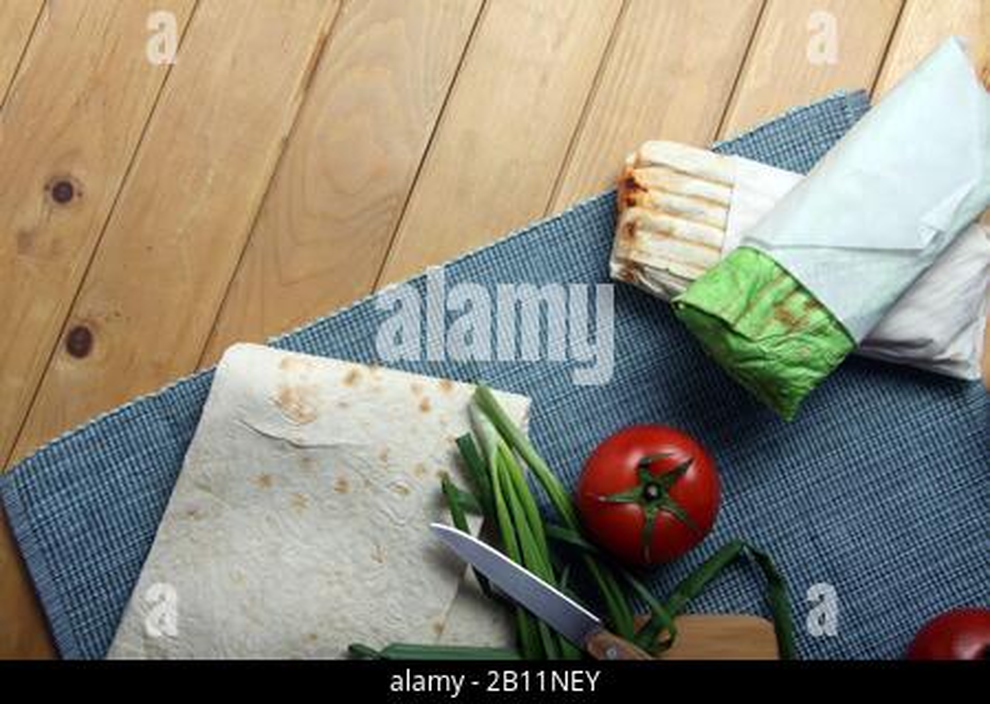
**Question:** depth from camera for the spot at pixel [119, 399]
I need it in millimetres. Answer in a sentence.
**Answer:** The camera is 938 millimeters from the spot at pixel [119, 399].

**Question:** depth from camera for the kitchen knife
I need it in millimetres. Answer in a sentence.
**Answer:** The camera is 865 millimeters from the kitchen knife.

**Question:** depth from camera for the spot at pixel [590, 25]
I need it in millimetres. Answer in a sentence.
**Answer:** The camera is 962 millimeters from the spot at pixel [590, 25].

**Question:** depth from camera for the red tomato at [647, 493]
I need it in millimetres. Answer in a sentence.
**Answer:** The camera is 849 millimeters from the red tomato at [647, 493].

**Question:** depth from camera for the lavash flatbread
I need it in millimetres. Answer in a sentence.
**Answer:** The camera is 904 millimeters from the lavash flatbread.

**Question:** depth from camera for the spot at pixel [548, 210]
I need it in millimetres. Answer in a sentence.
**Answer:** The camera is 954 millimeters from the spot at pixel [548, 210].

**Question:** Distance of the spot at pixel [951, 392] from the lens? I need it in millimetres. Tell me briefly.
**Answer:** Close to 942 millimeters.

